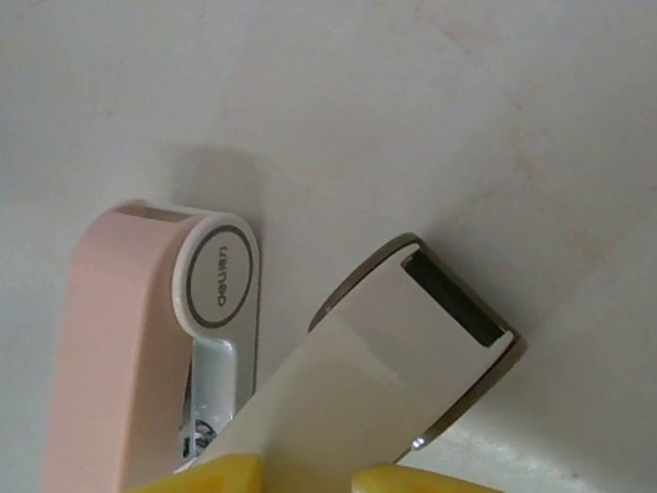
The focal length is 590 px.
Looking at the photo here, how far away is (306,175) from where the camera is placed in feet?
0.39

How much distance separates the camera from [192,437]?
0.417 ft

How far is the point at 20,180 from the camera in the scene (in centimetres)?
16.4

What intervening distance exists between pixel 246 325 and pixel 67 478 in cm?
4.6

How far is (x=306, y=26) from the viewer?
4.56 inches

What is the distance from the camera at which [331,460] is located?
0.09 m

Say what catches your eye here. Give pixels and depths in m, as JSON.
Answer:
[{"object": "small pink-and-white stapler", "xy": [122, 361], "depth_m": 0.104}]

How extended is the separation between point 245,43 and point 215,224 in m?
0.04

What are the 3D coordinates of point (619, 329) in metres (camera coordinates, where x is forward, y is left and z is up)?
(0.096, -0.048, -0.014)

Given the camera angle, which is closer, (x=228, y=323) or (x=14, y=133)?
(x=228, y=323)

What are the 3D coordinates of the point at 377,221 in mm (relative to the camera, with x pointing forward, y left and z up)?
(114, -9, 5)

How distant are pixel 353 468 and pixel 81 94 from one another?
0.12m

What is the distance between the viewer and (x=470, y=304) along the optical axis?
9.1cm

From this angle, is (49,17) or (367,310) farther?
(49,17)

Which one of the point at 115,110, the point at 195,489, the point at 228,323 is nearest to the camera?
the point at 195,489

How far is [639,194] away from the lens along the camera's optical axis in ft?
0.30

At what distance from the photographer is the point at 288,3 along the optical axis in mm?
117
